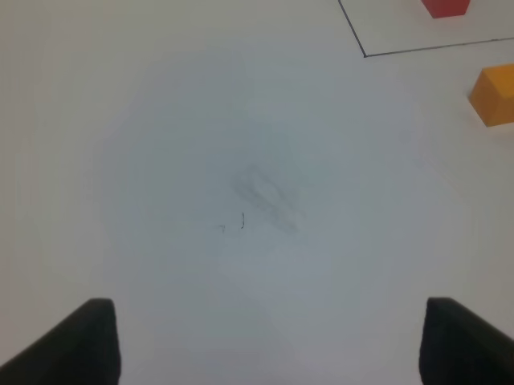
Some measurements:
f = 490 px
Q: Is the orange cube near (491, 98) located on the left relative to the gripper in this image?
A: No.
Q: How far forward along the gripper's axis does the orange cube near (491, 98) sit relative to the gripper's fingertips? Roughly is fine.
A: About 34 centimetres.
